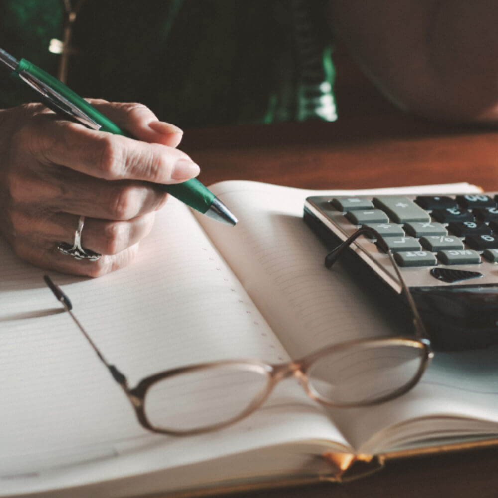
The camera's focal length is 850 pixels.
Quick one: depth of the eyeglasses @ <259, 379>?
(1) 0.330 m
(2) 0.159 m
1
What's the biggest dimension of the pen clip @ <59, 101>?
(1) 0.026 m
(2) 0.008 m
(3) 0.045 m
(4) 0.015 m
3
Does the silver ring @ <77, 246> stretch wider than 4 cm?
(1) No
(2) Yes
1
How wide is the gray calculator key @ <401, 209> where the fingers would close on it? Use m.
0.014 m
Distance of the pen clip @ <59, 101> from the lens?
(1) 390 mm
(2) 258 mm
1
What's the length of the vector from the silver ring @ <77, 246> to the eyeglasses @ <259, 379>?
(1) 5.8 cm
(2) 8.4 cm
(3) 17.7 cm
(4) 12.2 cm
4
